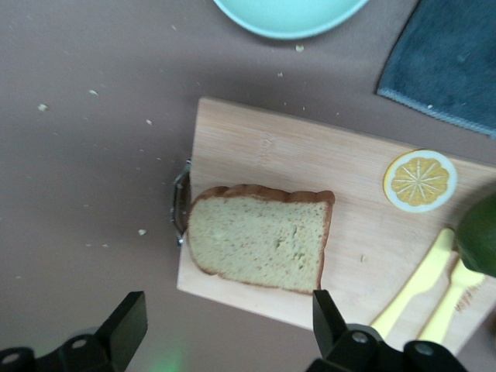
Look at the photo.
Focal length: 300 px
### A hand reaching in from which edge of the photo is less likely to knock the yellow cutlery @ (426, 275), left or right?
left

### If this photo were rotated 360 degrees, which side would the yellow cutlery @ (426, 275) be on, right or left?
right

